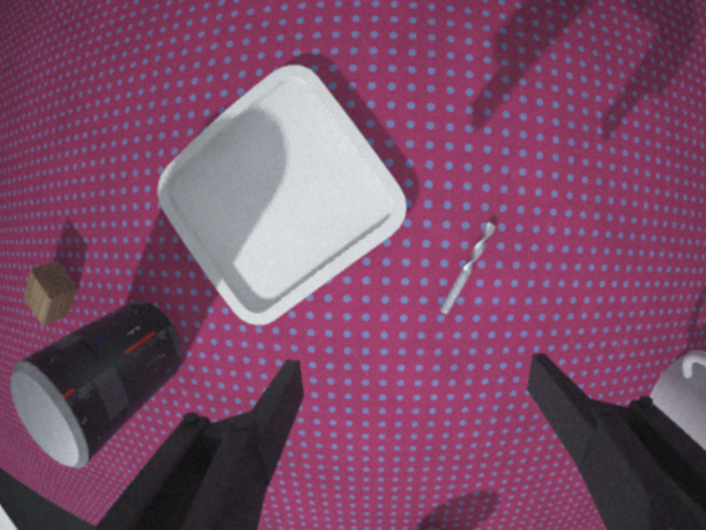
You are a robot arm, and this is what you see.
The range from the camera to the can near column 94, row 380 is 0.146 m.
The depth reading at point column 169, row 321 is 0.232 m.
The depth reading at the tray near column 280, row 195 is 0.210 m.
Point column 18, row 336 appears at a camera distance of 0.264 m.
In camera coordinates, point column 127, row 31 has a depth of 0.197 m.
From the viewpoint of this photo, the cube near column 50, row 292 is 0.211 m away.
